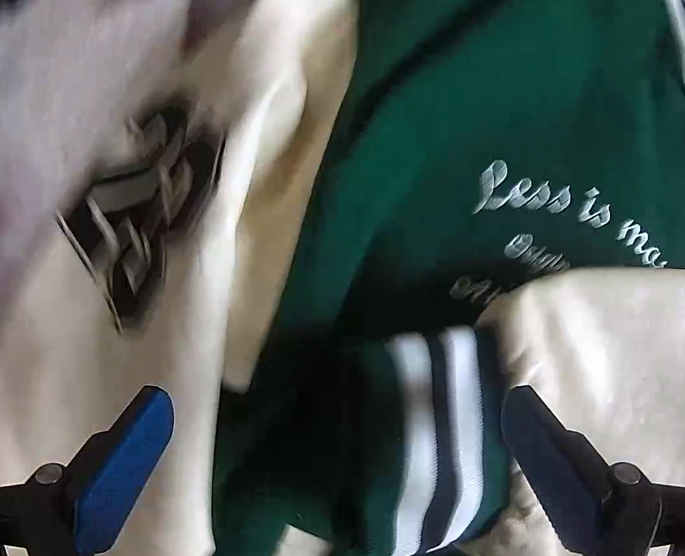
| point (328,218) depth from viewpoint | 15.7cm. |
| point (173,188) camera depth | 16.1cm. |
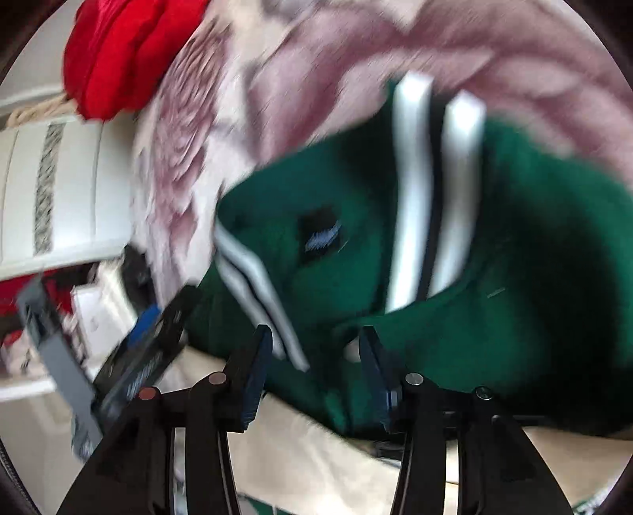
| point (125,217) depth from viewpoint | 94.1cm. |
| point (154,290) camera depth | 60.1cm. |
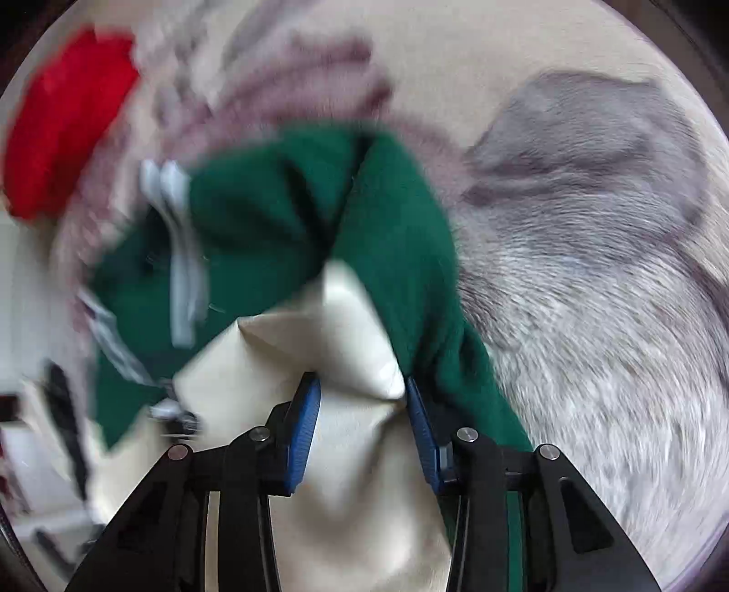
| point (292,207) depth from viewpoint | 11.8cm. |
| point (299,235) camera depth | 12.0cm. |
